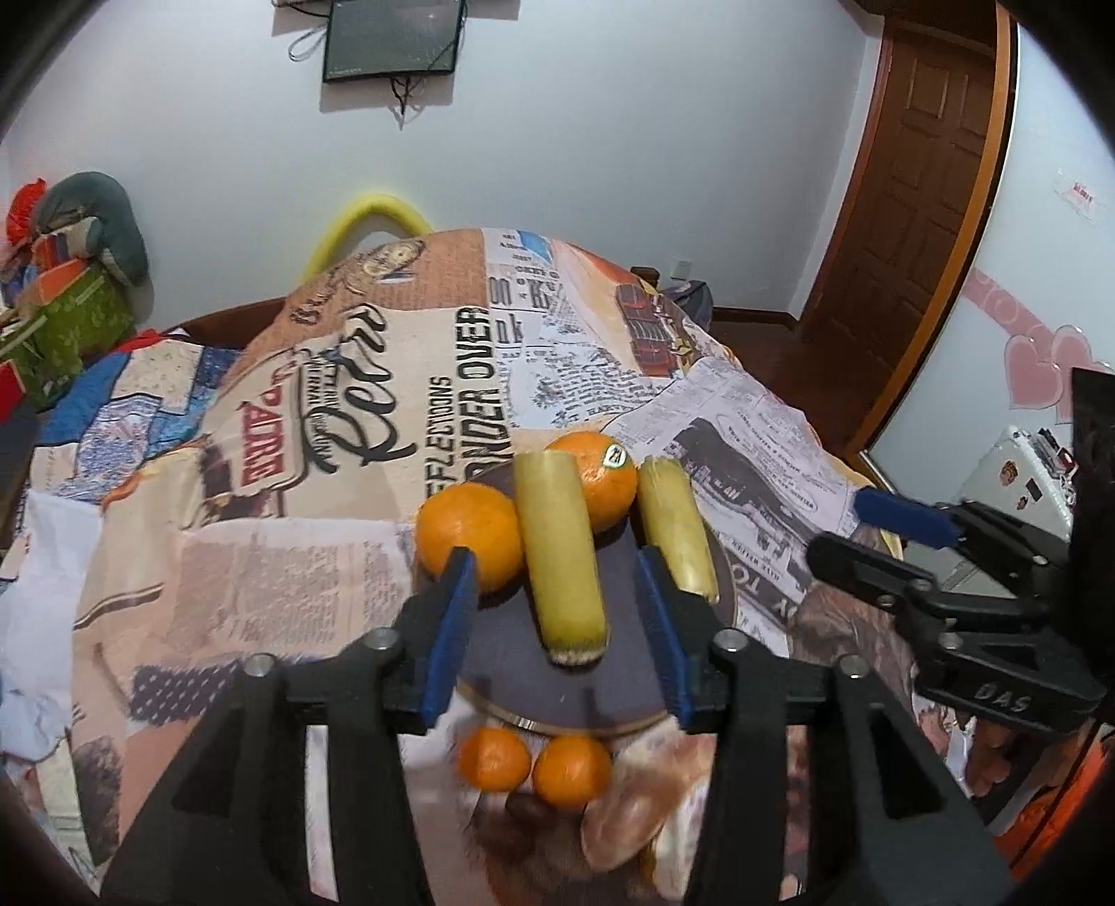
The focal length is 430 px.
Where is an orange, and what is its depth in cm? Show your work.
Position in the image: (610, 476)
Opposite edges: (577, 431), (624, 515)
Apparent size = √((624 - 577)² + (515 - 431)²) = 96 px
Actual size ≈ 5.9 cm
Depth = focal length · actual size / apparent size = 430 · 5.9 / 96 = 26.4 cm
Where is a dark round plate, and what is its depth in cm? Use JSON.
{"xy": [509, 677], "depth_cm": 19.9}
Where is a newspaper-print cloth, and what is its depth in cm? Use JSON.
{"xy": [439, 357], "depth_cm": 44.9}
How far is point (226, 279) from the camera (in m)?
1.05
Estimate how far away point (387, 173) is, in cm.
106.7
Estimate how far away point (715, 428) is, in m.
0.38
